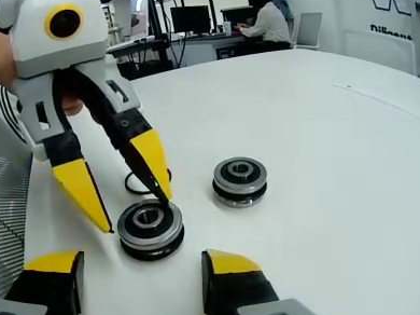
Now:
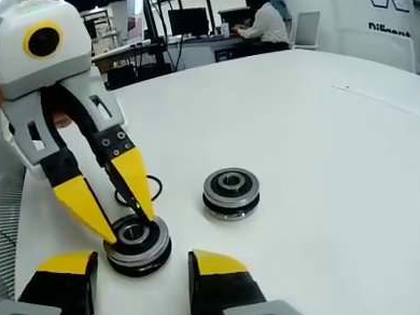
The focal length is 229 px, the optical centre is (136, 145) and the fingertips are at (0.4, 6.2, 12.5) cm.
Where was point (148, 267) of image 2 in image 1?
[160, 251]
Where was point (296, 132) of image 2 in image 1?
[300, 126]
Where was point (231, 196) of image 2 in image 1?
[240, 183]
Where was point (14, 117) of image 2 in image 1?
[24, 95]
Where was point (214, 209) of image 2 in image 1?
[224, 196]
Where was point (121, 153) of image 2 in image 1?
[139, 133]
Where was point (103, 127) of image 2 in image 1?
[121, 109]
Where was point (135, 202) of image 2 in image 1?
[153, 180]
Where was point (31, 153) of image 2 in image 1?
[36, 132]
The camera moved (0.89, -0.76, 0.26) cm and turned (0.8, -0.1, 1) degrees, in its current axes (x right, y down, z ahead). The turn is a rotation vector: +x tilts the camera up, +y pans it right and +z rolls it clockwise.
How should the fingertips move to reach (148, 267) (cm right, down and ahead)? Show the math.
Match in image 1: (160, 251)
Lens distortion: too large to triangulate
Depth by eye ≈ 12.0 cm
Right of the camera ≈ 0.7 cm
Down from the camera ≈ 7.1 cm
From the fingertips = (right, down, depth) - fingertips = (0.7, 7.1, 12.0) - (0.4, 6.2, 12.5) = (0.3, 0.9, -0.5) cm
Would closing now pinch that exact spot? yes
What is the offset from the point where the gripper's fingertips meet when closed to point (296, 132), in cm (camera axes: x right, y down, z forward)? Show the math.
Match in image 1: (300, 126)
Lens distortion: too large to triangulate
Depth by eye ≈ 22.6 cm
Right of the camera ≈ 19.3 cm
Down from the camera ≈ -1.6 cm
From the fingertips = (right, down, depth) - fingertips = (19.3, -1.6, 22.6) - (0.4, 6.2, 12.5) = (18.9, -7.8, 10.1) cm
Would closing now pinch that exact spot? no
